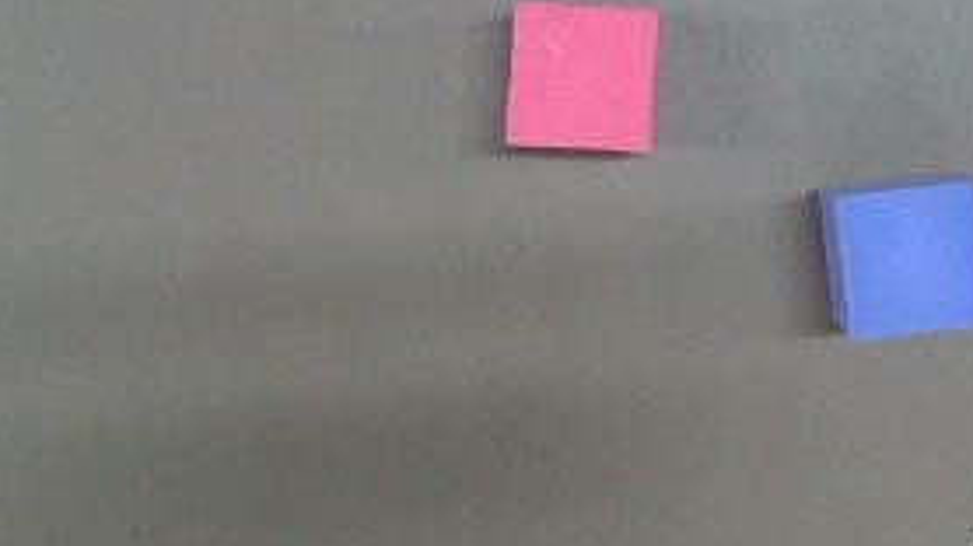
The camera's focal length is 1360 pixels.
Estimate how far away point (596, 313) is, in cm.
61.2
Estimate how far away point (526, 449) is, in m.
0.61
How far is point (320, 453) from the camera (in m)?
0.61
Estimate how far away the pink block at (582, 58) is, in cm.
55.7
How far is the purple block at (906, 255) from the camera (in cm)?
55.5
